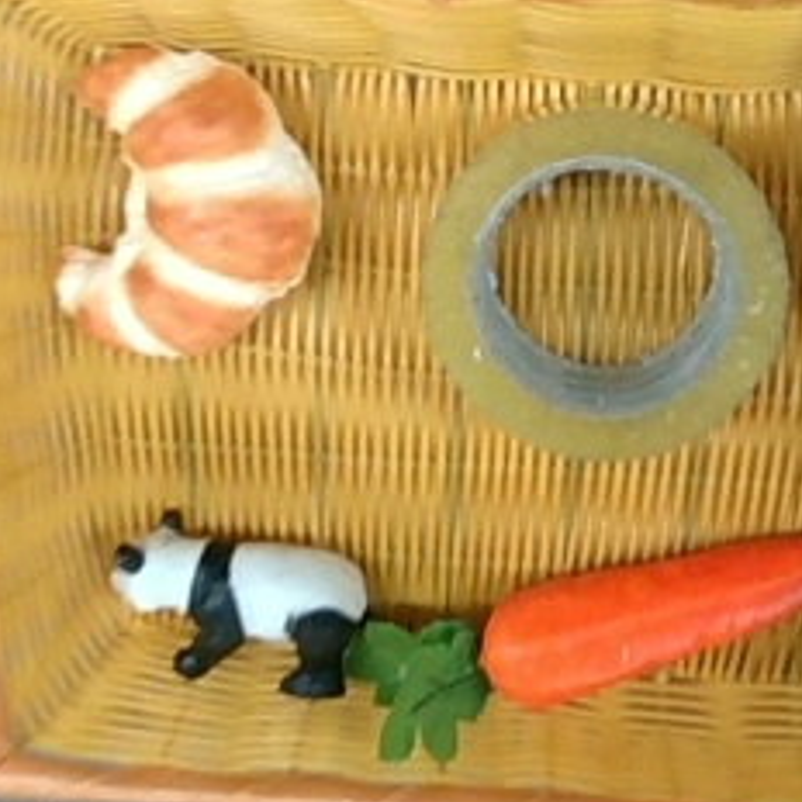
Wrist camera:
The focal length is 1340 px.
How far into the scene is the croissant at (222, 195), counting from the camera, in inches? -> 16.0
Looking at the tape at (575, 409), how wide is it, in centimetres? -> 11.1
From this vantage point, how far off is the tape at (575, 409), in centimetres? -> 42.5
